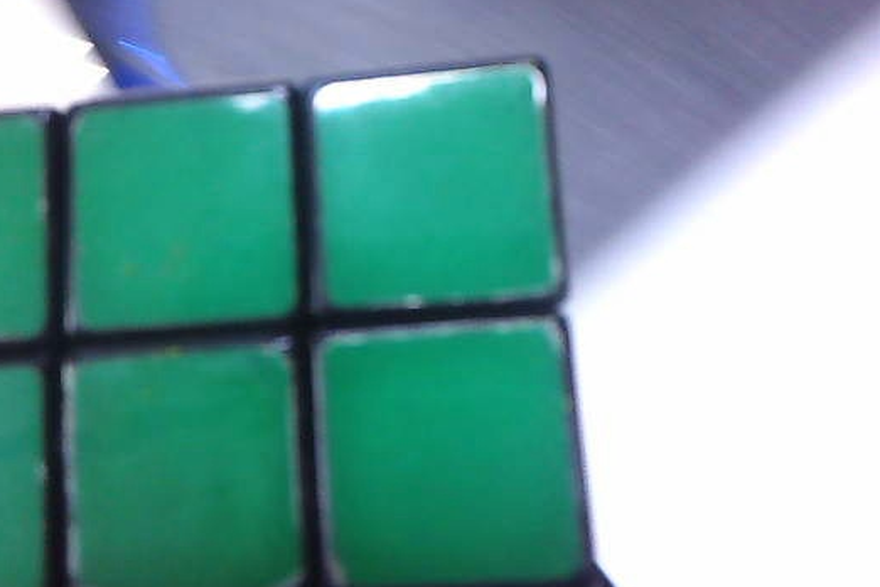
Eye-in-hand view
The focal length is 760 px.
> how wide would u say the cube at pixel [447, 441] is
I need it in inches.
0.7 in
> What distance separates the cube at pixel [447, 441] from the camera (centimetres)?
5.5 cm
